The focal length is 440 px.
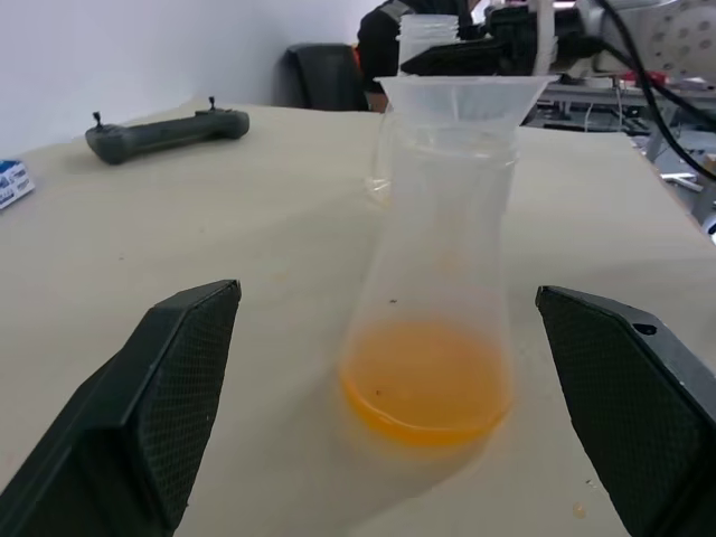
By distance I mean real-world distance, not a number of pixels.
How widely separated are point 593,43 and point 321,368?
0.983 ft

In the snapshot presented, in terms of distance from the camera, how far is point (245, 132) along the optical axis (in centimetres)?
67.7

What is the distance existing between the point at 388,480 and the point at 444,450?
0.030 metres

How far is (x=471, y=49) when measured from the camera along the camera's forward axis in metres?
0.299

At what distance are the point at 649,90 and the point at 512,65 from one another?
0.347 ft

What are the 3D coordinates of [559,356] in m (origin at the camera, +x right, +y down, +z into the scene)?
(0.044, 0.019, 0.096)

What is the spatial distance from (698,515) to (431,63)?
304 mm

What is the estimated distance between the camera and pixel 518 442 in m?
0.201

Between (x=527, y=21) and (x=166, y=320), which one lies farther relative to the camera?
(x=527, y=21)

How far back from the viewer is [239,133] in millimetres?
669

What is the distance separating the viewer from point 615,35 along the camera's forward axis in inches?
12.27

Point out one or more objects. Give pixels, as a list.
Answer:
- bottle (442,258)

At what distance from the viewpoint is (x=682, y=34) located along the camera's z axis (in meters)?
0.292

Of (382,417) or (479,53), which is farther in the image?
(479,53)

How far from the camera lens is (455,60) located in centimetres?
30.5

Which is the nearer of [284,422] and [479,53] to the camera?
[284,422]

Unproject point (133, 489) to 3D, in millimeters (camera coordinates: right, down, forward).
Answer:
(-31, 31, 60)

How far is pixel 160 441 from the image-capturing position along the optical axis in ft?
0.205
